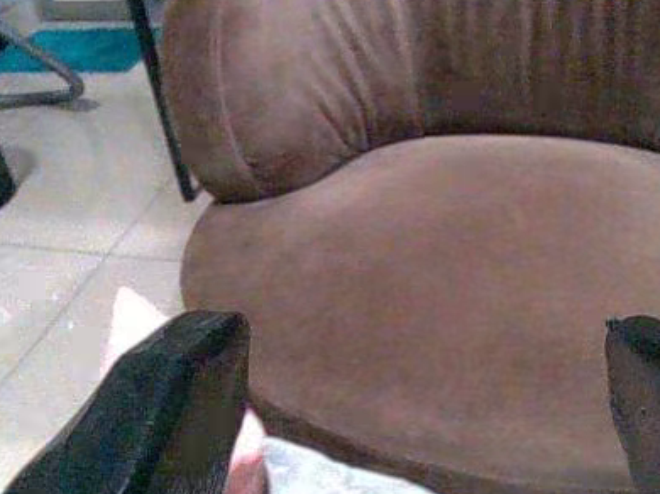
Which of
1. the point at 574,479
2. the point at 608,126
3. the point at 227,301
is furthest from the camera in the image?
the point at 608,126

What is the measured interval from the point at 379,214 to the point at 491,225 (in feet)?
0.39

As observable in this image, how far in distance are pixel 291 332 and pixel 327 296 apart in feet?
0.16

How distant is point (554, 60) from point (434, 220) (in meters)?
0.27

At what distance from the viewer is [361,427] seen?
1.874ft

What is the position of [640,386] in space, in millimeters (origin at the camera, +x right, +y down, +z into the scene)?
(43, 19, 91)

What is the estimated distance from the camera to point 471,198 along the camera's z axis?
0.74 meters

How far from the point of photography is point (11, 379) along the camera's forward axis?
1.13 m

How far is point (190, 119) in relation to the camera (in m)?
0.76

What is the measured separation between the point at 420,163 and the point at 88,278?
751 mm

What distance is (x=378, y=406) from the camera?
570 mm

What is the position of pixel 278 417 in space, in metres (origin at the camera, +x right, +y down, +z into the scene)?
(-0.046, 0.154, 0.616)

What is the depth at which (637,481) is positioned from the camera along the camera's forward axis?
0.09 meters

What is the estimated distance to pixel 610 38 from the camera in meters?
0.78

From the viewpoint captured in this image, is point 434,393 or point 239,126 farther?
point 239,126

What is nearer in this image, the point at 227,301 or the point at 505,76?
the point at 227,301

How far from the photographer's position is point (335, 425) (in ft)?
1.91

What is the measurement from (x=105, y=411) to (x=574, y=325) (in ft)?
1.84

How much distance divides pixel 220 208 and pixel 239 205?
27 mm

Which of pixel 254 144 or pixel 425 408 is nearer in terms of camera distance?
pixel 425 408

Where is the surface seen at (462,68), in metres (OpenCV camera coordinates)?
(0.165, -0.219, 0.843)

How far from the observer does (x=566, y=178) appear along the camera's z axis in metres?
0.75

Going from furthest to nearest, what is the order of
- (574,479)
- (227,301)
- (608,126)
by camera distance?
(608,126)
(227,301)
(574,479)
